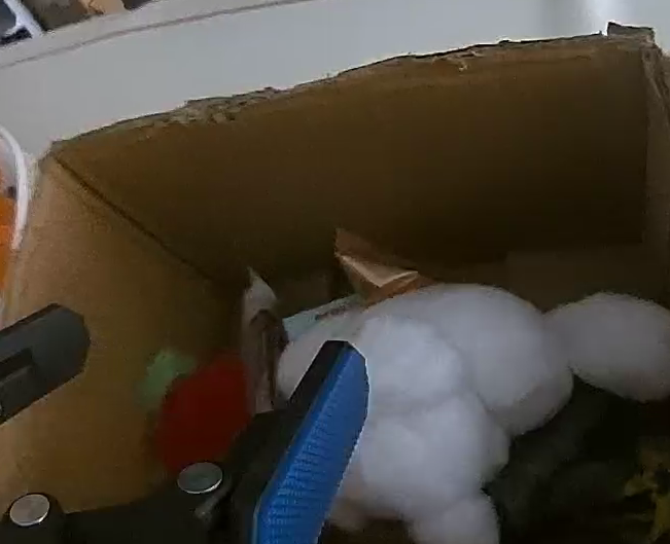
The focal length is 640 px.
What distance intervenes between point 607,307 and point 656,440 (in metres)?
0.053

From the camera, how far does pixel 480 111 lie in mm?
191

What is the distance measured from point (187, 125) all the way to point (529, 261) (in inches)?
6.48

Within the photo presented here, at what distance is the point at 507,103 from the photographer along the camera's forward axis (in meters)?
0.186

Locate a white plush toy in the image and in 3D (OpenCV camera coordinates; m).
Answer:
[444,382], at (0.027, 0.029, 0.163)

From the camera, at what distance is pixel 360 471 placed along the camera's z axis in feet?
0.533

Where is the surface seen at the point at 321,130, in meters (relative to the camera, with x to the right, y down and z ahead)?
(-0.005, -0.047, 0.209)

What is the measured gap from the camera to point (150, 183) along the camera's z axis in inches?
9.94

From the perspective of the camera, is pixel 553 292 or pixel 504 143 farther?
pixel 553 292

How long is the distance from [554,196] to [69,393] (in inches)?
8.25

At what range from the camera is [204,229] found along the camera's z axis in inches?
11.25

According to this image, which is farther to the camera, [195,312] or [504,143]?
[195,312]

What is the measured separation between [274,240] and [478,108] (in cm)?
12.9

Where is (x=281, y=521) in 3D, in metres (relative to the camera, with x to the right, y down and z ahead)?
(-0.009, 0.034, 0.082)

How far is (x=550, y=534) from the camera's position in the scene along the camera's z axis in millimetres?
180

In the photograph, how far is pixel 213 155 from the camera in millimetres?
230

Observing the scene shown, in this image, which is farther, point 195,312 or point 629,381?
point 195,312

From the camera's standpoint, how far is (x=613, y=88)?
17.2 centimetres

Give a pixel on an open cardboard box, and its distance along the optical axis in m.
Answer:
(135, 196), 0.264 m
